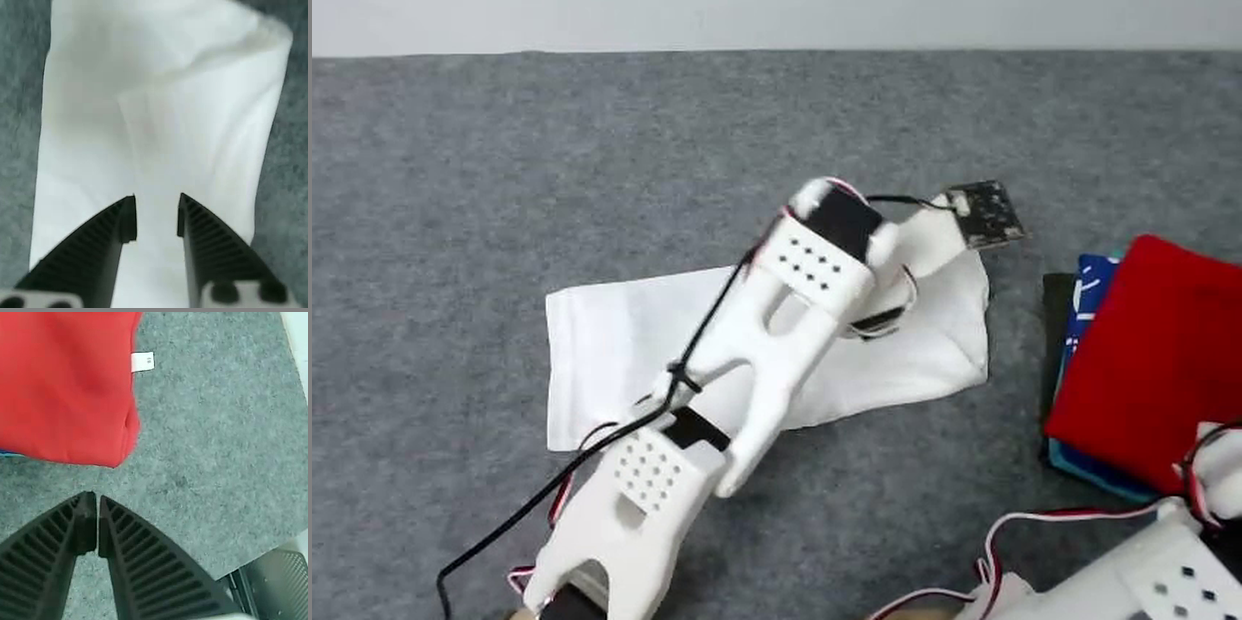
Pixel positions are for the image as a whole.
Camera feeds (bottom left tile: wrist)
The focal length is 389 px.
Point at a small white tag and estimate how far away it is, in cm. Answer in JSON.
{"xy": [142, 361], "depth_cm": 27.4}
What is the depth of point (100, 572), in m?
0.330
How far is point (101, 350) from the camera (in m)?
0.267
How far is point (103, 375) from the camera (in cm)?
26.5
